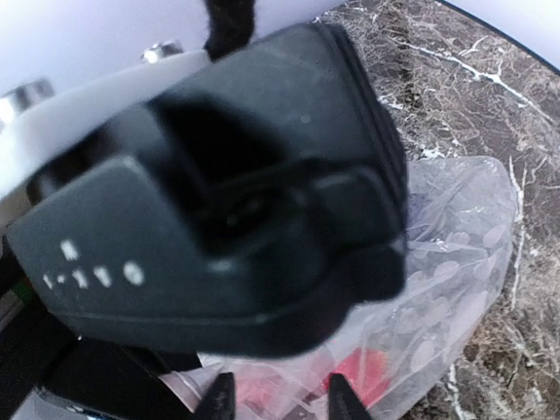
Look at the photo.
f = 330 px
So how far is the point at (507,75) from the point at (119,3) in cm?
Just about 62.6 cm.

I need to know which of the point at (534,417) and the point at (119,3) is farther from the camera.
the point at (119,3)

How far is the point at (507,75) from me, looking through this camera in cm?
35.7 cm, roughly.

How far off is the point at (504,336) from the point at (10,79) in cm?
Close to 81.1 cm.

